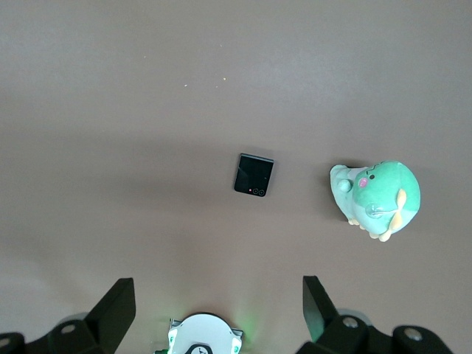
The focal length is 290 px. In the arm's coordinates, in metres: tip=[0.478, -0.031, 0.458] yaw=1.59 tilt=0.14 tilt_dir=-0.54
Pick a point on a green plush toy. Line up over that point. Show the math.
Green plush toy: pixel (377, 197)
Going straight down, the gripper lands at: (246, 156)
Offset right in the picture ≈ 0.212 m
Offset up in the picture ≈ -0.039 m
Picture right, in the arm's axes = (cos(yaw), sin(yaw)) = (cos(1.59), sin(1.59)) = (-0.019, 1.000)
Picture up, in the arm's axes = (-sin(yaw), cos(yaw)) = (-1.000, -0.019)
Move = offset right · picture right + offset up · picture up = 0.212 · (-0.019, 1.000) + (-0.039) · (-1.000, -0.019) = (0.035, 0.213) m
Target = tip + move = (0.478, -0.031) + (0.035, 0.213) = (0.513, 0.182) m
Distance to move = √(0.035² + 0.213²) = 0.216 m
Already lined up (within 0.02 m)? 0.216 ≥ 0.02, so no
